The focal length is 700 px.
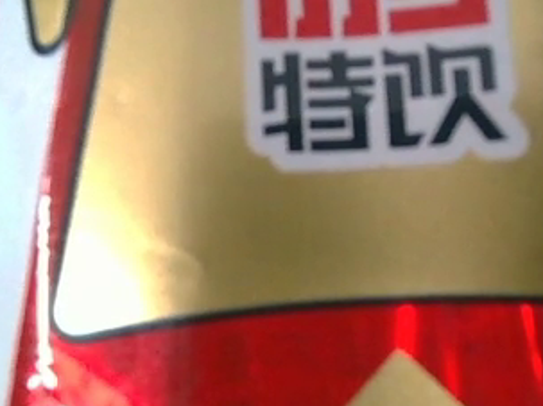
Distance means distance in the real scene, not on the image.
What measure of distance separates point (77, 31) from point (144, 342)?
0.082 feet

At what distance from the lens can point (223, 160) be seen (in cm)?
5.4

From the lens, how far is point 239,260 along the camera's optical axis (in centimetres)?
5.3

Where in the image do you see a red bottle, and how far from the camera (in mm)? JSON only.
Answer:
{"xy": [387, 349], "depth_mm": 50}

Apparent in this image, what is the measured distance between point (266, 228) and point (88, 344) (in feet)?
0.052

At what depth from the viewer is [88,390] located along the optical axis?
5.4cm

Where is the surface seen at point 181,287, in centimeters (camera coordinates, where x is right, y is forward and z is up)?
(-0.6, 5.4, -0.6)

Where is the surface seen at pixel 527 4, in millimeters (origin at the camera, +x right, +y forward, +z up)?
(20, 52, 15)

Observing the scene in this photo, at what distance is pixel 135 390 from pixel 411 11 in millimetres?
35

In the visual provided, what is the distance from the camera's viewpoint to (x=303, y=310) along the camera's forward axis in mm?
52

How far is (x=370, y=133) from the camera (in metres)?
0.052

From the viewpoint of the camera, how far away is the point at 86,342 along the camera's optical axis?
0.055 meters

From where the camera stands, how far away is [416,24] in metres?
0.053

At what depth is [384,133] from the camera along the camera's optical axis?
2.06 inches

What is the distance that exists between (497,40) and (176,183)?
27mm
